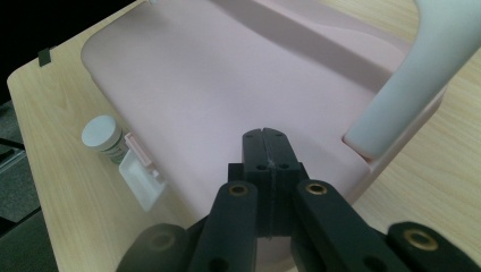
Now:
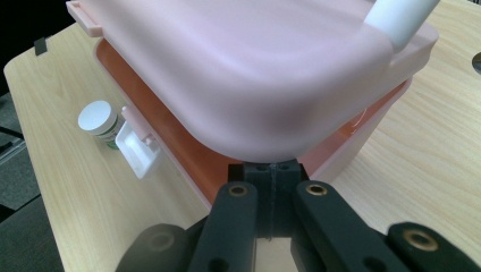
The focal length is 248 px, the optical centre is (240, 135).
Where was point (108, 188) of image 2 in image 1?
[111, 206]
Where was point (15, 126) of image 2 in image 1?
[16, 134]
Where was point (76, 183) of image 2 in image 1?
[78, 199]
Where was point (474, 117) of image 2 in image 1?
out of view
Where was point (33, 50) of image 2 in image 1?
[36, 61]
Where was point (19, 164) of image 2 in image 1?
[20, 172]
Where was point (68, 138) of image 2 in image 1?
[71, 152]
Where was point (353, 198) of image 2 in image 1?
[368, 220]
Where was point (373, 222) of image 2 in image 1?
hidden
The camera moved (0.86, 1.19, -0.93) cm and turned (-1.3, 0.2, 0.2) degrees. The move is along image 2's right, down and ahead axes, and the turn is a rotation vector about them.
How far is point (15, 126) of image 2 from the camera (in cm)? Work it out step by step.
Same point in image 1: (16, 134)
Lens distortion: small
With the camera's turn undone = (16, 134) rotated by (1.3, -0.2, -0.2) degrees = (14, 129)
Shift in y = 129 - 126 = 3 px, too small to triangulate
Depth: about 126.9 cm
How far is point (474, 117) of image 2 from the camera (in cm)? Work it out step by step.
Same point in image 1: out of view, so can't triangulate
Depth: about 26.0 cm
